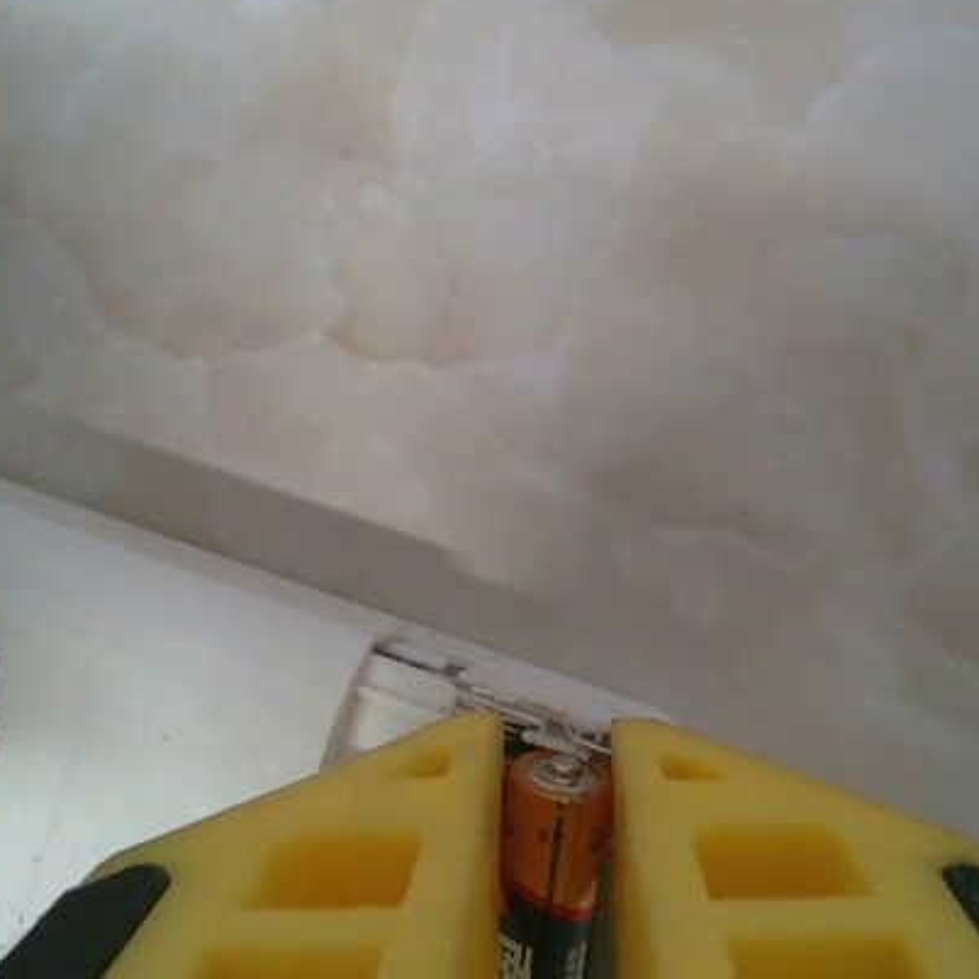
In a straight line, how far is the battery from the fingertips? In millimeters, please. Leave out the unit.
11
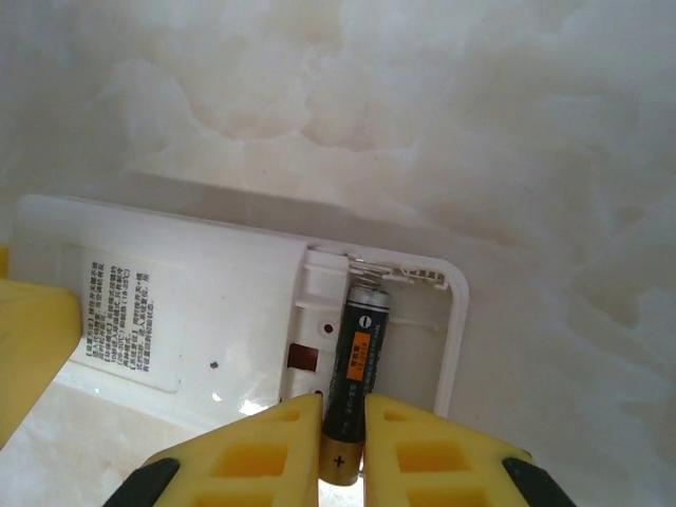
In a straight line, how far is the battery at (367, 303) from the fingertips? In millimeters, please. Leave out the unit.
26
